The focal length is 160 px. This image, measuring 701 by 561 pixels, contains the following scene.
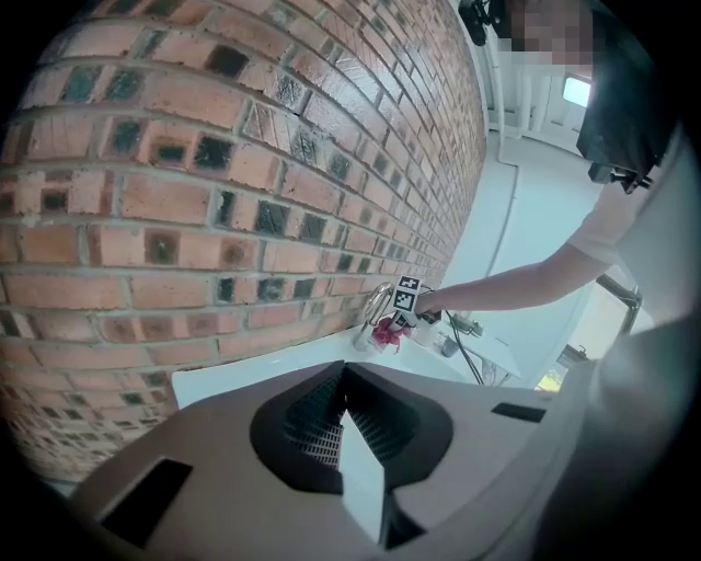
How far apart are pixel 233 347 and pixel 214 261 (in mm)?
181

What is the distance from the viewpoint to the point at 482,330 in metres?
1.12

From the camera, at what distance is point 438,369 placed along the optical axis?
23.83 inches

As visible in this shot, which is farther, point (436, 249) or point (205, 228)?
point (436, 249)

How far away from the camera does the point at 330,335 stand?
49.1 cm

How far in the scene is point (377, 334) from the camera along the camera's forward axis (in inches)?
20.27

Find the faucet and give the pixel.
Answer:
(377,308)

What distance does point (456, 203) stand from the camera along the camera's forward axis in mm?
869

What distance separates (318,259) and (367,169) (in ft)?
0.70

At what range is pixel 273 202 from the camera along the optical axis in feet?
0.71

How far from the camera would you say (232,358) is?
0.28m

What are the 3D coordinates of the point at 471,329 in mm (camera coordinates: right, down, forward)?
(989, 419, 1106)

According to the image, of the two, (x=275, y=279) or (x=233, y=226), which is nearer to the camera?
(x=233, y=226)

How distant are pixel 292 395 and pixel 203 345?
0.28 meters

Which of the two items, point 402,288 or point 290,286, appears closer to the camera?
point 290,286

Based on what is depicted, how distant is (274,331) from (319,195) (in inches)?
11.27

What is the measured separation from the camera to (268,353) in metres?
0.34

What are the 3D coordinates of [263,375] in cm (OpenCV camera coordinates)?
(-18.0, 21.1, 30.0)
